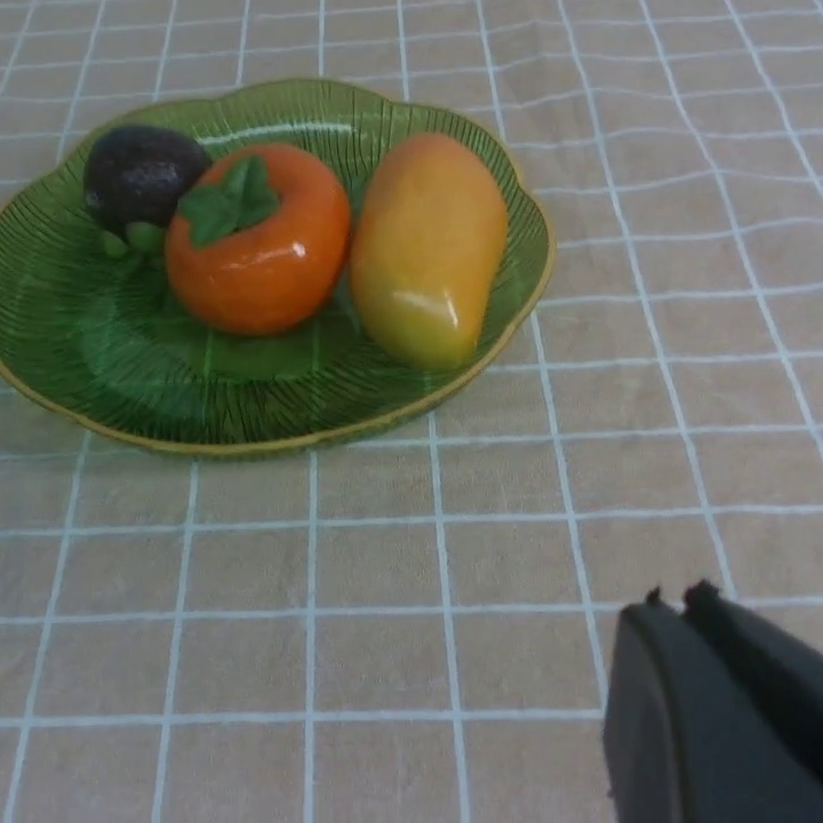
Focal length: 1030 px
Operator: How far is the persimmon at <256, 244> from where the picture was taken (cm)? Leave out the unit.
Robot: 41.2
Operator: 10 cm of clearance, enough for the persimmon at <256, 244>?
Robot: yes
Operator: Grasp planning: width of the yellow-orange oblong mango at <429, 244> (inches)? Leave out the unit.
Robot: 2.3
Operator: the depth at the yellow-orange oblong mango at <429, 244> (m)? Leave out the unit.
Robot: 0.410
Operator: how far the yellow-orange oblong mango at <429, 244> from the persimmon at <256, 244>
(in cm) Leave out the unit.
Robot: 6.8
